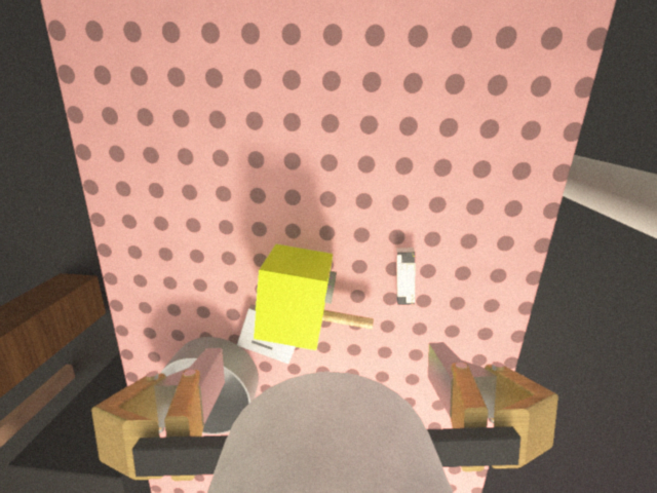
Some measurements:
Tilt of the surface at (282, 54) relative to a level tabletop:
0 deg
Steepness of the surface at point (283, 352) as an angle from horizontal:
0 deg
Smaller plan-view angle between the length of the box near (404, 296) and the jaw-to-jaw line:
87 deg
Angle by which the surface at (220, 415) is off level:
87 deg
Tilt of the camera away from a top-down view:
22 deg
